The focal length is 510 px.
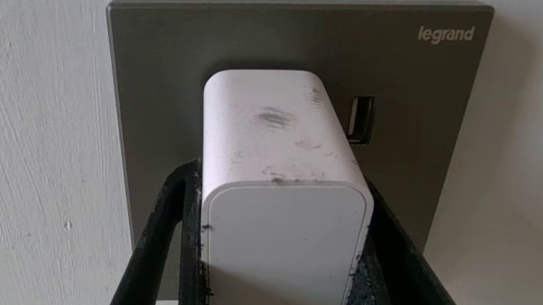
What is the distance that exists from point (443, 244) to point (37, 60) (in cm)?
12.9

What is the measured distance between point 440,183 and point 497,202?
0.03m

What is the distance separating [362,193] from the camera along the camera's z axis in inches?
3.57

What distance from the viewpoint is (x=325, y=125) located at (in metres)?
0.10

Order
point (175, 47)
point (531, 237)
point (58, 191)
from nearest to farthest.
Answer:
point (175, 47), point (58, 191), point (531, 237)

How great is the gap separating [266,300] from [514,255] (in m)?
0.10

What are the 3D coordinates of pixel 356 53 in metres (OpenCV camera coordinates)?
(0.019, -0.023, 0.124)

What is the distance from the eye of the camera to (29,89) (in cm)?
12.6

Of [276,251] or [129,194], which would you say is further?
[129,194]

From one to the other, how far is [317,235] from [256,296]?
0.062ft

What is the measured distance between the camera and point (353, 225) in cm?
9.4

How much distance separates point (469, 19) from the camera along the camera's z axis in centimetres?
12.3

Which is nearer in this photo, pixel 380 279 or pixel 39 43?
pixel 380 279

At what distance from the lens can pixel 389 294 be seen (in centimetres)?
9.4

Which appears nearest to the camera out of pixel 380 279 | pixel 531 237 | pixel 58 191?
pixel 380 279

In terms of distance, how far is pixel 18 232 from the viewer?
0.478ft

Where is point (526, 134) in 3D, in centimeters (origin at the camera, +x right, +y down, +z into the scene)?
(6.9, -0.4, 14.7)

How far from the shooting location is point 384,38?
123 mm

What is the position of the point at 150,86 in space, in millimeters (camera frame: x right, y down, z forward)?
(-29, -16, 122)

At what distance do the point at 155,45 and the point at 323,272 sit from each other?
6.3 centimetres

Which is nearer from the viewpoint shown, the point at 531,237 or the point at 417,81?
the point at 417,81

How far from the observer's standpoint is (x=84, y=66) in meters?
0.12

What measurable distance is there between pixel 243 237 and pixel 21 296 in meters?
0.11
